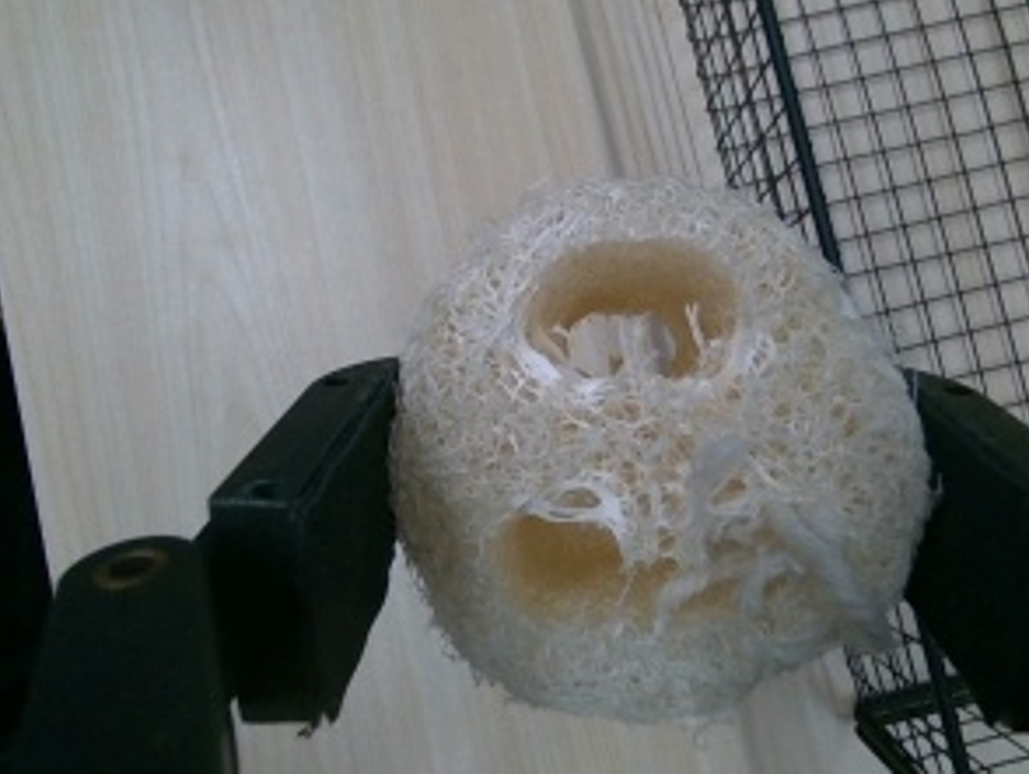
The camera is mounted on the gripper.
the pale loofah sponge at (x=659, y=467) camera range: 0.070 m
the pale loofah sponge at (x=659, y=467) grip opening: 0.051 m
